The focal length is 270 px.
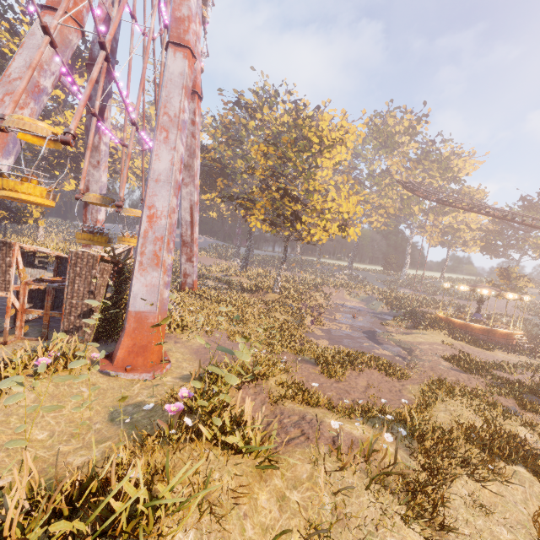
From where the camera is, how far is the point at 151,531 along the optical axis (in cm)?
418

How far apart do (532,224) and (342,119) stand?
25.3m

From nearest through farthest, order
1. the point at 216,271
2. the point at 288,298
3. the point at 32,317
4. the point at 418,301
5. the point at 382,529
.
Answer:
the point at 382,529
the point at 32,317
the point at 288,298
the point at 418,301
the point at 216,271

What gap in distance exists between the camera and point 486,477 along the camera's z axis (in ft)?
23.5

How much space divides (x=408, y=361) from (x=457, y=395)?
6.57 m

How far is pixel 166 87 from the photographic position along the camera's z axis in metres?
13.6

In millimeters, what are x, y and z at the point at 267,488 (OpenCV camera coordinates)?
(-45, 4695, 5789)

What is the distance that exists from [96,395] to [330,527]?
24.2 feet

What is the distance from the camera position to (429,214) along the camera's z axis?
6025 centimetres

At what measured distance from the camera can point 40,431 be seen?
6.80 m

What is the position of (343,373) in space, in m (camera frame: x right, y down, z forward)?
(3.37, 4.72, 12.33)

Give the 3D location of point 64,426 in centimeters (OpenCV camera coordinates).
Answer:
(-546, 416, 717)

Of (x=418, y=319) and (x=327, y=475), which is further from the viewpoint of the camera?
(x=418, y=319)

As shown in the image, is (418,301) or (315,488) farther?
(418,301)

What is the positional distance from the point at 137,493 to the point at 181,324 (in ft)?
35.4

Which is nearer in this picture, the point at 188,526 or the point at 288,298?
the point at 188,526

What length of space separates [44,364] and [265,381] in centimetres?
690

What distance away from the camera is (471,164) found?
2285 inches

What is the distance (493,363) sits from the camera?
1764 centimetres

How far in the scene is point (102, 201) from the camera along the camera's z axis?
13984mm

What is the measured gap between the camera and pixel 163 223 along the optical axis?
39.1 feet

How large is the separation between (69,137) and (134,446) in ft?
32.5

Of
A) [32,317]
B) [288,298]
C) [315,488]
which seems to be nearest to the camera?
[315,488]
